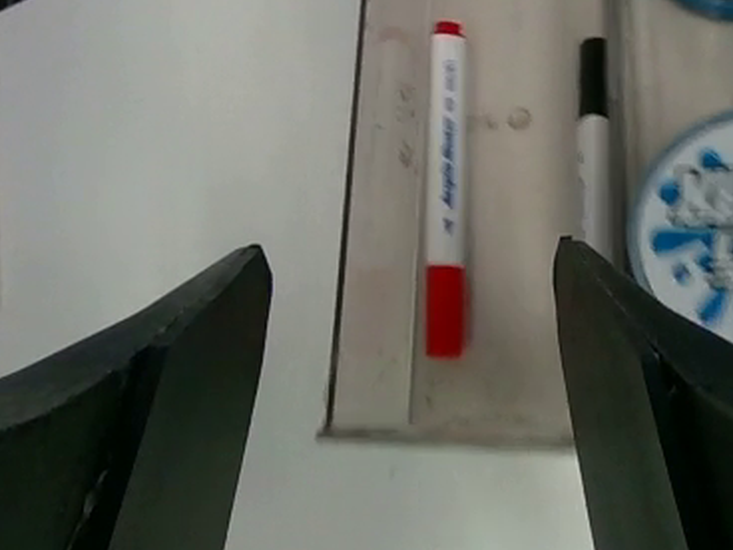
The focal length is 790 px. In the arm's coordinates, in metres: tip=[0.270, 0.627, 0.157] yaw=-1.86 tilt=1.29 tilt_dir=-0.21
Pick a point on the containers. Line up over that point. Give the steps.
Containers: pixel (377, 74)
Going straight down, the gripper lands at: (529, 361)
Gap right in the image: about -0.036 m
Gap up in the image: about 0.085 m
Image right, in the arm's axes = (cos(yaw), sin(yaw)) = (cos(-1.86), sin(-1.86)) = (-0.285, -0.958)
Image up, in the arm's axes = (-sin(yaw), cos(yaw)) = (0.958, -0.285)
Move = gap right * image right + gap up * image up = -0.036 * (-0.285, -0.958) + 0.085 * (0.958, -0.285) = (0.092, 0.010) m
New position = tip + move = (0.270, 0.627) + (0.092, 0.010) = (0.362, 0.637) m
Distance to move = sqrt(0.092^2 + 0.010^2) = 0.093 m
Lined up to begin with (within 0.02 m)? 0.093 >= 0.02, so no
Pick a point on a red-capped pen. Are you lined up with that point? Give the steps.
Red-capped pen: pixel (445, 190)
Going straight down, the gripper lands at: (529, 361)
Gap right in the image: about -0.025 m
Gap up in the image: about 0.059 m
Image right, in the arm's axes = (cos(yaw), sin(yaw)) = (cos(-1.86), sin(-1.86)) = (-0.285, -0.958)
Image up, in the arm's axes = (-sin(yaw), cos(yaw)) = (0.958, -0.285)
Move = gap right * image right + gap up * image up = -0.025 * (-0.285, -0.958) + 0.059 * (0.958, -0.285) = (0.064, 0.007) m
New position = tip + move = (0.270, 0.627) + (0.064, 0.007) = (0.334, 0.634) m
Distance to move = sqrt(0.064^2 + 0.007^2) = 0.064 m
Lined up (within 0.02 m)? 0.064 >= 0.02, so no
